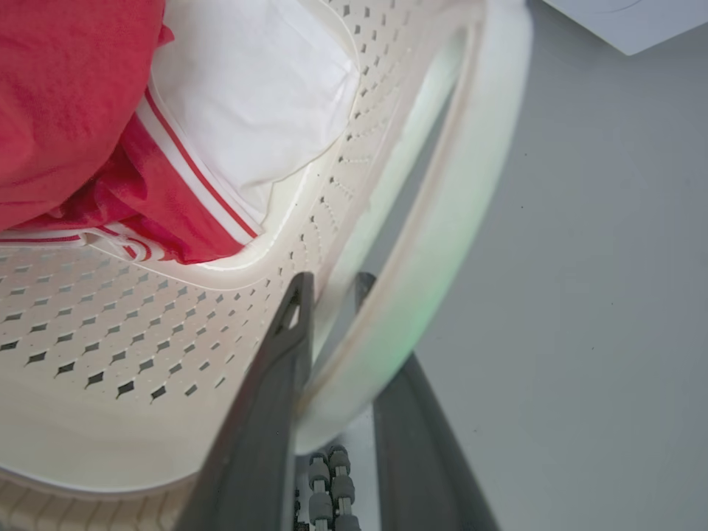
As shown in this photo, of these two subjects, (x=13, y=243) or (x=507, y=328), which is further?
(x=507, y=328)

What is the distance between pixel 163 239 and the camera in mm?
237

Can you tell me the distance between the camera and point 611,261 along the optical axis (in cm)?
44.8

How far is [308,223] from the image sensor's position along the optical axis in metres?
0.232

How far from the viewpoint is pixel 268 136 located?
0.767ft

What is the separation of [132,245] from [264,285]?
0.300 ft

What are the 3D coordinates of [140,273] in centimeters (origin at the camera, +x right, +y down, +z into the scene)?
(-13.8, 0.5, 22.4)

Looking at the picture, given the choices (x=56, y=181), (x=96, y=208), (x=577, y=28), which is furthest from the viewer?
(x=577, y=28)

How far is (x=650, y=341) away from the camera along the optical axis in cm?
46.1

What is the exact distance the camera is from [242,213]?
0.793 ft

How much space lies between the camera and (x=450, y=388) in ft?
1.409

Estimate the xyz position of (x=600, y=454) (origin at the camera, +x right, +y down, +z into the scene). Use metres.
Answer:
(0.308, 0.237, 0.467)

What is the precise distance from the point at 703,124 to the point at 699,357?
0.288m

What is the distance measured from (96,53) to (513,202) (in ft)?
1.321

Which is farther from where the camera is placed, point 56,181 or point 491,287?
point 491,287

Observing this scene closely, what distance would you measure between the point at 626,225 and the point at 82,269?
0.544 m

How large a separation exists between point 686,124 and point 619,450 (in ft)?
1.340

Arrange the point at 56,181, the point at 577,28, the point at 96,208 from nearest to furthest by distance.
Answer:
the point at 56,181, the point at 96,208, the point at 577,28

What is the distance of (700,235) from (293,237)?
1.700 ft

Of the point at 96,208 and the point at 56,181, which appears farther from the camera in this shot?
the point at 96,208

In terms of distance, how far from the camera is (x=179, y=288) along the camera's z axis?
0.226 metres

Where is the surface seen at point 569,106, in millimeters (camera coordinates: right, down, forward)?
(245, -182, 425)

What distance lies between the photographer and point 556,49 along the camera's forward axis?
416 mm
